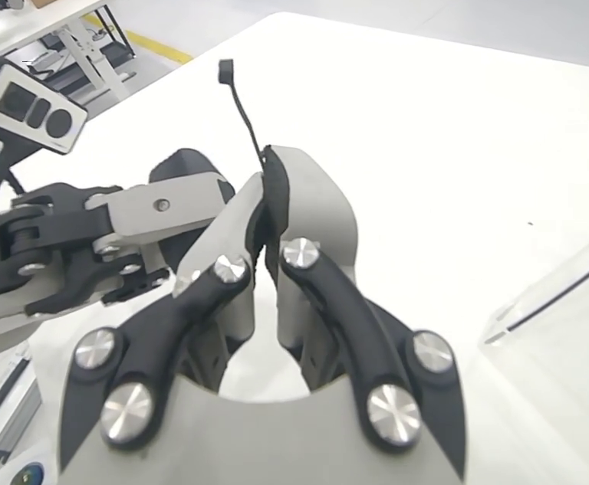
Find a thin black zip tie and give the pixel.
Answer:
[241,104]

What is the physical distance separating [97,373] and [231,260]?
0.110 feet

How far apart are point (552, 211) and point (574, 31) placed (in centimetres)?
151.8

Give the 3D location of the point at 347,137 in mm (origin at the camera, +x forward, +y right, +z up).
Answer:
(368, 59, 120)

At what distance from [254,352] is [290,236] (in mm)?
193

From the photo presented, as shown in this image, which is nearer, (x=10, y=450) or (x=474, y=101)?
(x=474, y=101)

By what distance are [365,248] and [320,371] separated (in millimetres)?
215

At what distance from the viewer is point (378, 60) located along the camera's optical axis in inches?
16.60

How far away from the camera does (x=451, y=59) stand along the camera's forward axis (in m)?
0.39

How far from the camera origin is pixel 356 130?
14.59 inches

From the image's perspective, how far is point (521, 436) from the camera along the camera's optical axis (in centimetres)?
21.4

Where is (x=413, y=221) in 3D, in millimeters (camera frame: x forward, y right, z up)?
(299, 103, 21)

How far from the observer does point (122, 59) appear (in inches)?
81.26

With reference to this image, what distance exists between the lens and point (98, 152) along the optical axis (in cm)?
46.2

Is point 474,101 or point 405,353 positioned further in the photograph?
point 474,101

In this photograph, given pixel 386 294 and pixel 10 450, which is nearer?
pixel 386 294

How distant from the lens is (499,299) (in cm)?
25.1

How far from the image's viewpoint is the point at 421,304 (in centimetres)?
26.2
